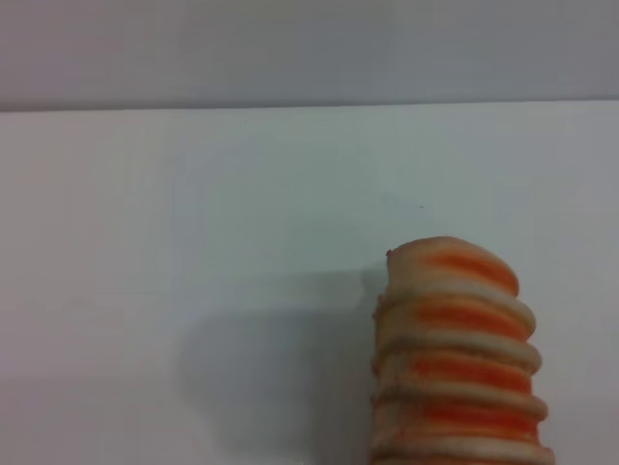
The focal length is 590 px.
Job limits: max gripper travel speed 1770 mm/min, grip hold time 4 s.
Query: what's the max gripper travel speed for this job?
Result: The max gripper travel speed is 1770 mm/min.
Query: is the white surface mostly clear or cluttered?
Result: It's mostly clear.
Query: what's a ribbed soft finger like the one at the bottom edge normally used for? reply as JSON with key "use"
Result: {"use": "gripping objects"}
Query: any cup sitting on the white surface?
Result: No, no cup there.
Query: What's the z-distance of the white table seen at (x=194, y=243) from the camera? I need it in cm.
Result: The white table seen at (x=194, y=243) sits about 26.3 centimeters away.
